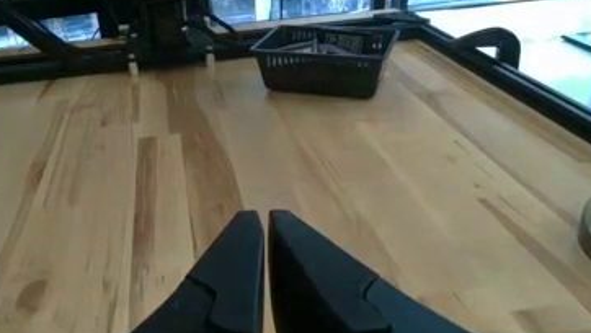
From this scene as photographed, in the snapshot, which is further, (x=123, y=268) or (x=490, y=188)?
(x=490, y=188)

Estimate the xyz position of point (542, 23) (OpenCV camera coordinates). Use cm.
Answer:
(160.0, -94.1, 365.4)

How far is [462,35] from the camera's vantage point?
2.361ft

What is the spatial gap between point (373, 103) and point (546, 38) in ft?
11.311

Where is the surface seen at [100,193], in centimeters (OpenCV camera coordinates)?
(-16.8, 2.3, 44.2)

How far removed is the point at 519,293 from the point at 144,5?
1.848 feet

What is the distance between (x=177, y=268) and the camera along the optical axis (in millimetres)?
360

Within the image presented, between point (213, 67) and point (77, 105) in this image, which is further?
point (213, 67)

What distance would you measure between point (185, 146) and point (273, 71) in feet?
0.534

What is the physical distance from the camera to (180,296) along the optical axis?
0.225ft

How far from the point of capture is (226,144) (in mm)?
520

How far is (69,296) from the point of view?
334mm

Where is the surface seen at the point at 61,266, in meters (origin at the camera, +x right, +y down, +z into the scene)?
(-0.165, 0.071, 0.359)

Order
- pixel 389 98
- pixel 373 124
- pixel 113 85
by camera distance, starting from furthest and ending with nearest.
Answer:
1. pixel 113 85
2. pixel 389 98
3. pixel 373 124

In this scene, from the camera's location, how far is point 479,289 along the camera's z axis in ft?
1.137

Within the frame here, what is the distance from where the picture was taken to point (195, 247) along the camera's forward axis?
381 mm

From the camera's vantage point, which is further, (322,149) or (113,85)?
(113,85)

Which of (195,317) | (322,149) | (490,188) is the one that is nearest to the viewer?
(195,317)

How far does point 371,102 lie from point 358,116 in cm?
3.9

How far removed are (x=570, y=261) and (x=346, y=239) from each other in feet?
0.466

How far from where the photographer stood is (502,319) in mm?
327

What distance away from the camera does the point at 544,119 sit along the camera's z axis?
0.558 metres

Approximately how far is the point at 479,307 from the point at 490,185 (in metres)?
0.145
